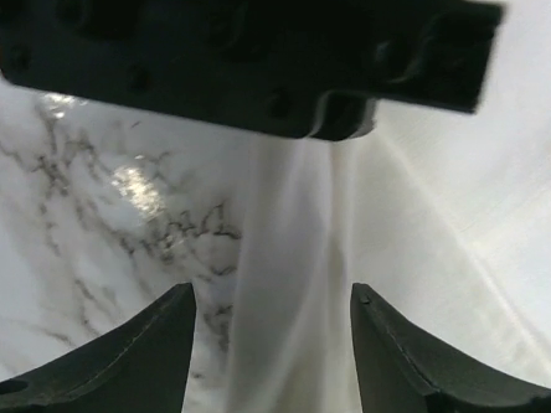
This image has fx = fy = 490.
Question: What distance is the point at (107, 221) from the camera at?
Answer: Approximately 6.6 inches.

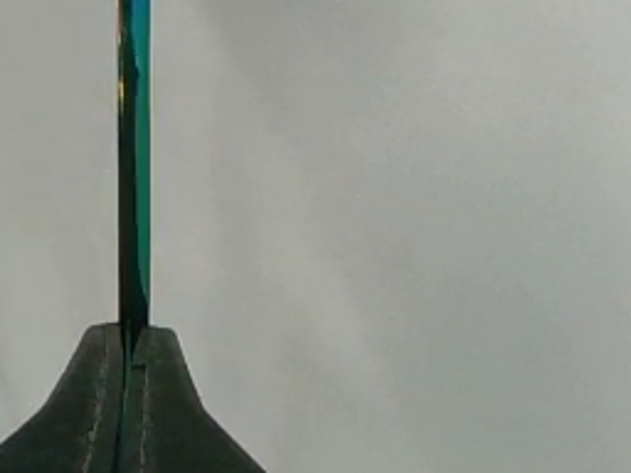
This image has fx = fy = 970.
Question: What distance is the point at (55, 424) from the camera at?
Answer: Approximately 3.9 inches.

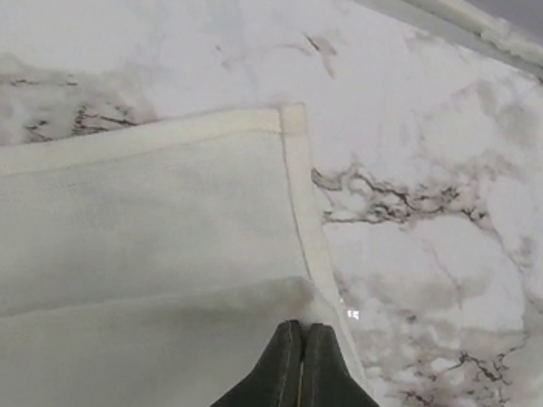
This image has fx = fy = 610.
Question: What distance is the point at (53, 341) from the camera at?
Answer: Approximately 7.6 inches.

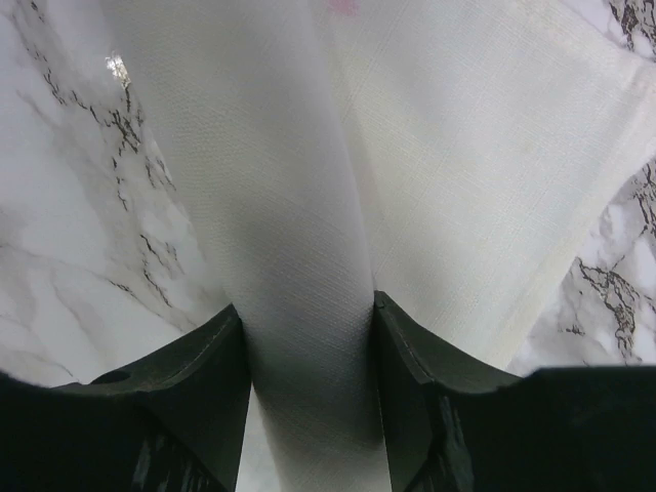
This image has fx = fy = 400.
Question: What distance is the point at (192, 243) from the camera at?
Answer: Approximately 5.9 inches.

